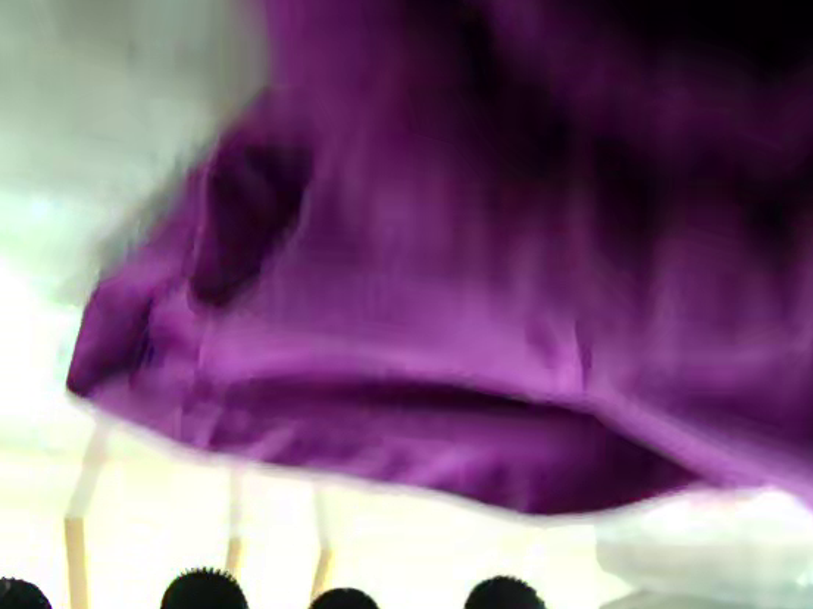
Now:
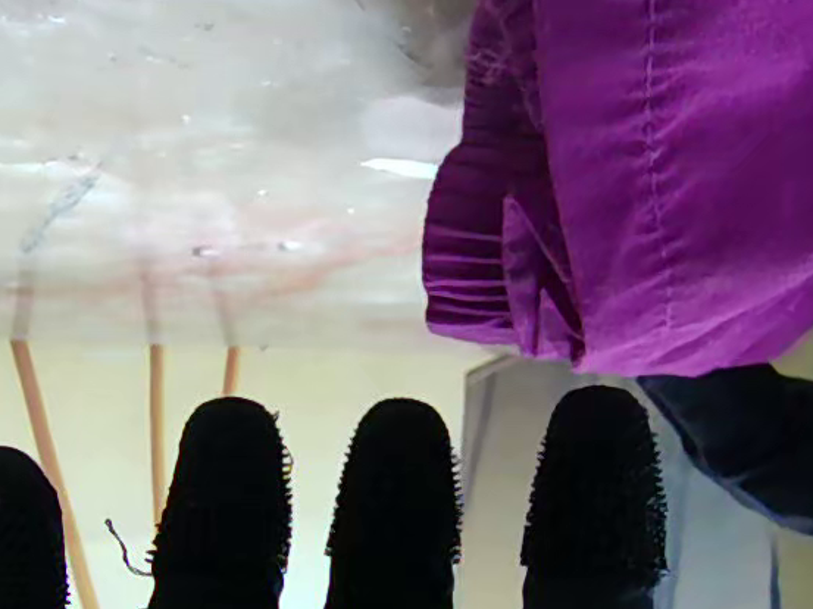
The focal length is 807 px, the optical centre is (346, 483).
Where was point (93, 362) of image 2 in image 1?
[156, 549]
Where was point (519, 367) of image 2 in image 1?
[664, 605]
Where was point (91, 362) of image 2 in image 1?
[154, 549]
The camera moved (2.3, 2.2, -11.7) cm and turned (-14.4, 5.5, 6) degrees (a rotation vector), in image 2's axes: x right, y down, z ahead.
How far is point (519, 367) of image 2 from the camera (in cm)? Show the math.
In image 1: (664, 605)
Lens distortion: small
Corrected for the turn = (664, 605) rotated by (14.4, -5.5, -6) degrees = (577, 372)
Disparity in x = 577 - 519 = 58 px
Pixels from centre = 577 - 346 = 231 px
Depth = (focal length × move right - pixels from centre × move ahead) / disparity = (807 × 2.3 - 231 × (-11.7)) / 58 = (1856.1 - (-2702.7)) / 58 = 4558.8 / 58 = 78.6 cm
